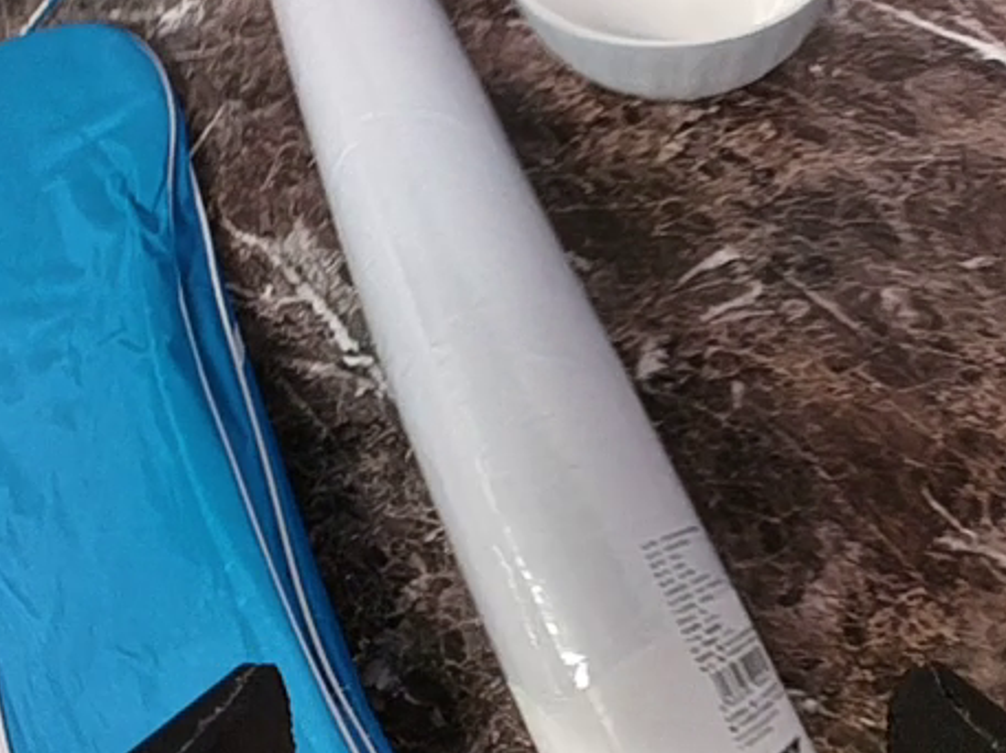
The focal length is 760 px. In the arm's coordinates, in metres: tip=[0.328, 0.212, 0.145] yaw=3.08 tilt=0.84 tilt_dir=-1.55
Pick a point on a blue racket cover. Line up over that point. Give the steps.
Blue racket cover: at (102, 498)
Going straight down, the gripper lands at: (618, 684)
Offset right in the picture ≈ -0.185 m
Offset up in the picture ≈ 0.046 m
Picture right, in the arm's axes = (cos(yaw), sin(yaw)) = (cos(3.08), sin(3.08)) = (-0.998, 0.062)
Picture up, in the arm's axes = (-sin(yaw), cos(yaw)) = (-0.062, -0.998)
Move = offset right × picture right + offset up × picture up = -0.185 × (-0.998, 0.062) + 0.046 × (-0.062, -0.998) = (0.182, -0.057) m
Target = tip + move = (0.328, 0.212) + (0.182, -0.057) = (0.510, 0.155) m
Length of the move = √(0.182² + (-0.057)²) = 0.191 m
Lined up already (within 0.02 m)? 0.191 ≥ 0.02, so no
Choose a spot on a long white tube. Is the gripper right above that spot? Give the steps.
Long white tube: at (674, 745)
Going straight down, the gripper lands at: (618, 684)
Offset right in the picture ≈ 0.012 m
Offset up in the picture ≈ -0.014 m
Picture right, in the arm's axes = (cos(yaw), sin(yaw)) = (cos(3.08), sin(3.08)) = (-0.998, 0.062)
Picture up, in the arm's axes = (-sin(yaw), cos(yaw)) = (-0.062, -0.998)
Move = offset right × picture right + offset up × picture up = 0.012 × (-0.998, 0.062) + (-0.014) × (-0.062, -0.998) = (-0.011, 0.015) m
Target = tip + move = (0.328, 0.212) + (-0.011, 0.015) = (0.317, 0.227) m
Length of the move = √((-0.011)² + 0.015²) = 0.019 m
Lined up (within 0.02 m)? 0.019 < 0.02, so yes
